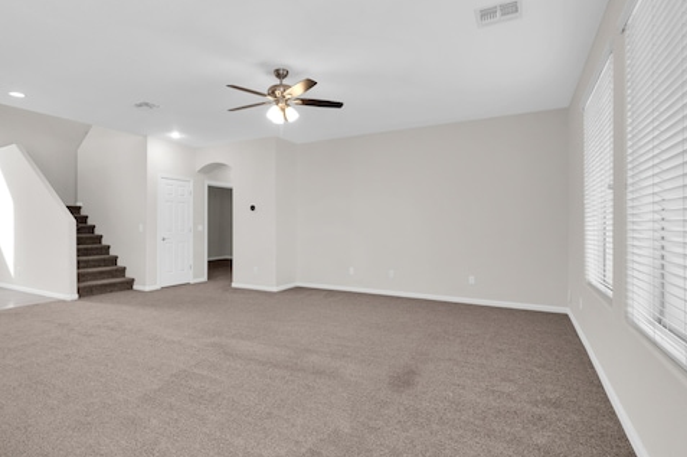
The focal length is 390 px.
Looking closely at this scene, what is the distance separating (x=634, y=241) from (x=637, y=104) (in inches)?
30.2

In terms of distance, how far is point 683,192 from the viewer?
5.71 feet

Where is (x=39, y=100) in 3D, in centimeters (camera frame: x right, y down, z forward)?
(-386, -163, 446)

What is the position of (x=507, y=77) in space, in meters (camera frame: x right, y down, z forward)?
(1.71, -1.61, 4.34)

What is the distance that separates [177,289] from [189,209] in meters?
1.65

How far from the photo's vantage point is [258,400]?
2578mm

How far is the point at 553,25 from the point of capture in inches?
129

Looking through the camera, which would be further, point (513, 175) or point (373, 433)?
point (513, 175)

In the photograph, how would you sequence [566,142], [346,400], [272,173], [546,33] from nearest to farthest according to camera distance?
[346,400]
[546,33]
[566,142]
[272,173]

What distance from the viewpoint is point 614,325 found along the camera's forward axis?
9.36 feet

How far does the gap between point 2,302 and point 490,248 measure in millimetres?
7352

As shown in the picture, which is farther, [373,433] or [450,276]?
[450,276]

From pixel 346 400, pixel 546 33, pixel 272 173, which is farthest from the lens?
pixel 272 173

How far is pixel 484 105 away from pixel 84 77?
4840mm

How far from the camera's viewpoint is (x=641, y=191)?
7.46ft

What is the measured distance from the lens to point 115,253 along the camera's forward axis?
698 centimetres

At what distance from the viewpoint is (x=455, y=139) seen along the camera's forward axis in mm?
6153

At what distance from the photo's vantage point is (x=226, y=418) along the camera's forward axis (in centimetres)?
231

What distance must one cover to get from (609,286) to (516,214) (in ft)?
8.71

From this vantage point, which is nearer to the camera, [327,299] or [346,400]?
[346,400]

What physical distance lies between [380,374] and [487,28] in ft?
9.49

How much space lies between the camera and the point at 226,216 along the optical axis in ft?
40.3

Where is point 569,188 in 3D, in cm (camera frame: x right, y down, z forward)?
(284, -52, 531)
